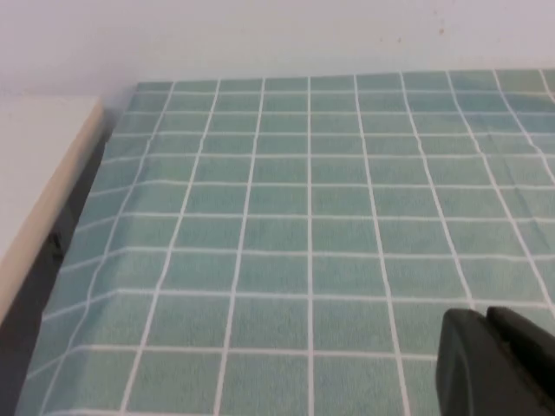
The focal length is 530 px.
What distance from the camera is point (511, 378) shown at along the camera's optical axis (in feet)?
0.28

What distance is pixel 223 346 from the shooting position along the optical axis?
32.3 cm

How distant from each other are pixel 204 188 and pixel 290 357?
19.0 centimetres

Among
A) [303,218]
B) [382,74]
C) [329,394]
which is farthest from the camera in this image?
[382,74]

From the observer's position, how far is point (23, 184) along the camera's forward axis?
0.47m

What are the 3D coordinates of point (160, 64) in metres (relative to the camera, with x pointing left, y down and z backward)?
(0.135, -0.170, -0.605)

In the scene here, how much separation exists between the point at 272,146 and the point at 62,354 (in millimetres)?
265

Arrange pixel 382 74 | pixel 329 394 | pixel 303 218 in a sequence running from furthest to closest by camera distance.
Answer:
pixel 382 74
pixel 303 218
pixel 329 394

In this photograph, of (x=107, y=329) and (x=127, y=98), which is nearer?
(x=107, y=329)

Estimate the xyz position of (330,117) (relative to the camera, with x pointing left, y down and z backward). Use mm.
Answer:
(-53, -98, -540)

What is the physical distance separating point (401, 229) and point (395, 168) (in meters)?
0.08

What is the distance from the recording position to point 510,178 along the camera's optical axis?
1.453 feet

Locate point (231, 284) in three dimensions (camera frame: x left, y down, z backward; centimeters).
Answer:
(3.3, 4.9, -36.3)

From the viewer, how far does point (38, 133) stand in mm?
538

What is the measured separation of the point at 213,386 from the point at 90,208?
8.33 inches

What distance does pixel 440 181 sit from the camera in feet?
1.46

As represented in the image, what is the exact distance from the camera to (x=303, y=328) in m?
0.33

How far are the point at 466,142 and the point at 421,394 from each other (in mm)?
274

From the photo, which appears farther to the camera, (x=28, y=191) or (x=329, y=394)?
(x=28, y=191)

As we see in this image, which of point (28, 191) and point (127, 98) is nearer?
point (28, 191)

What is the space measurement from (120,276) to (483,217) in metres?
0.27

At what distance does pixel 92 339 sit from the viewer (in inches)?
13.08

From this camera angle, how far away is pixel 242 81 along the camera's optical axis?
0.61 meters
